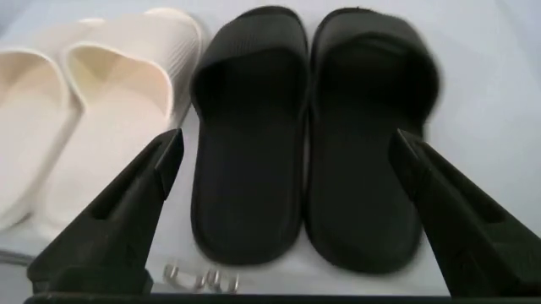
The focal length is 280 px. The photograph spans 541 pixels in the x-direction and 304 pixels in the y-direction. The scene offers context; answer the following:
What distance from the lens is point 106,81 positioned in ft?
1.035

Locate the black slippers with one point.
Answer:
(338, 160)

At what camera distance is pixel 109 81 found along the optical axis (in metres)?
0.316
